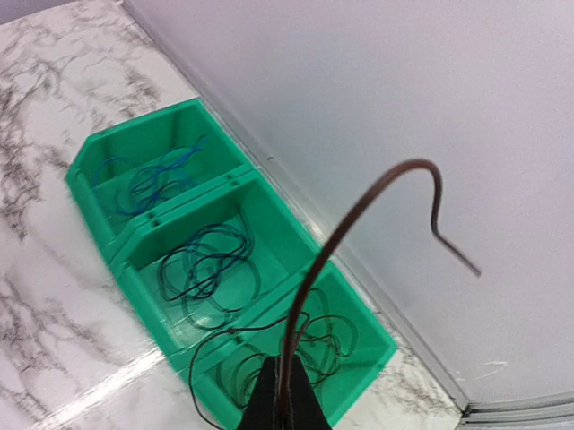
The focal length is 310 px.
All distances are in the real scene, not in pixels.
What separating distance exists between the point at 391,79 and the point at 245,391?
345 mm

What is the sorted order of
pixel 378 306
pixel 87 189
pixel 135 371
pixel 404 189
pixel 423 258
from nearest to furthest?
1. pixel 135 371
2. pixel 87 189
3. pixel 404 189
4. pixel 423 258
5. pixel 378 306

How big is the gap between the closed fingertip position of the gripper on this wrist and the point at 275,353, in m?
0.24

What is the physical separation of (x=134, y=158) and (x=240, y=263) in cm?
18.0

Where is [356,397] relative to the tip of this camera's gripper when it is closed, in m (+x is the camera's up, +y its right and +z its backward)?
(-0.117, 0.069, -0.149)

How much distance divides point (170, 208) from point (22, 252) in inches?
7.59

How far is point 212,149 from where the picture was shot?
0.35m

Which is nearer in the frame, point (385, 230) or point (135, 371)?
point (135, 371)

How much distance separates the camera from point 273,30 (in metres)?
0.33

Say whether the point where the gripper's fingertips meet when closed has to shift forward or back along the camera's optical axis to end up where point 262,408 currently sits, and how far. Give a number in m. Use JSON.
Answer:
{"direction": "back", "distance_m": 0.029}

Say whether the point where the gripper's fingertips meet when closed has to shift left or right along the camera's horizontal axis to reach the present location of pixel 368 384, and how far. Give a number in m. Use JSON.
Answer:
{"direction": "right", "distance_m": 0.082}

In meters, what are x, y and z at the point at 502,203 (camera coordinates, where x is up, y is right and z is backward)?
(0.009, 0.211, -0.241)

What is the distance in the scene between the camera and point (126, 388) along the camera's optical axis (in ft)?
0.80

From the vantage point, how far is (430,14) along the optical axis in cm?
20.8

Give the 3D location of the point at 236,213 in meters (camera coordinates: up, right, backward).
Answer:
(-0.001, -0.052, -0.368)

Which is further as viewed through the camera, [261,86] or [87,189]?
[261,86]

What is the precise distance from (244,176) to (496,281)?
11.72 inches

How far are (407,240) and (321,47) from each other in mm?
242

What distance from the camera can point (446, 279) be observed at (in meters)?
0.33

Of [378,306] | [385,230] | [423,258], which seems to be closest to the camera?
[423,258]

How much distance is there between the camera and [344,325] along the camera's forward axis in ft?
1.01

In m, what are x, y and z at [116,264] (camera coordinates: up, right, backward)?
(-0.049, -0.153, -0.261)

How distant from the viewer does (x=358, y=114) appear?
31.5 centimetres

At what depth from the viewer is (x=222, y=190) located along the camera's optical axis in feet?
0.97

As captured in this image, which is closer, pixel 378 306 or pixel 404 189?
pixel 404 189

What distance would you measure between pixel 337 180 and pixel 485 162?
18.6 cm

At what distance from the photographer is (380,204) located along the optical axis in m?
0.35
